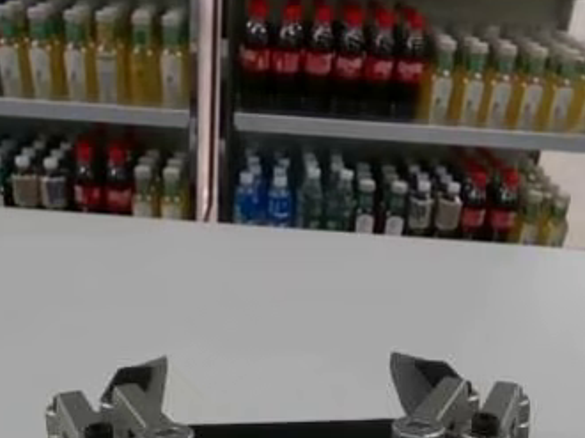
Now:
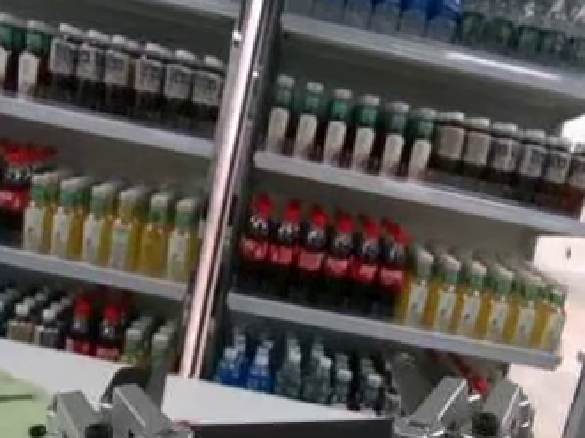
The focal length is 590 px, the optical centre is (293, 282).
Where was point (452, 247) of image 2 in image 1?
[477, 26]
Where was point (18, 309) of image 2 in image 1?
[18, 161]
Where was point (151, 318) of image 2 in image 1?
[158, 151]
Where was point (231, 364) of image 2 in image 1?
[249, 189]
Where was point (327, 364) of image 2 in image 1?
[348, 176]
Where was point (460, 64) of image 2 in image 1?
out of view
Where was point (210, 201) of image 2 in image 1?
[198, 8]
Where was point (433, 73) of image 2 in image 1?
out of view
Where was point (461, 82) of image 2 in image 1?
out of view
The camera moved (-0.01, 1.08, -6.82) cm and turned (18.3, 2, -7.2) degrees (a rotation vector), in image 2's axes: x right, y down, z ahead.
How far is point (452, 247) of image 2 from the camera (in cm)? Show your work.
Match in image 1: (477, 26)
Lens distortion: small
Corrected for the turn = (477, 26) rotated by (-18.3, -2, 7.2) degrees = (459, 251)
Disparity in x = 459 - 452 = 7 px, too small to triangulate
Depth by eye: about 177.4 cm
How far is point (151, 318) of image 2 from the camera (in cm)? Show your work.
Match in image 1: (158, 151)
Lens distortion: small
Corrected for the turn = (158, 151) rotated by (-18.3, -2, 7.2) degrees = (145, 324)
Disparity in x = 145 - 151 = -6 px, too small to triangulate
Depth by eye: about 162.7 cm
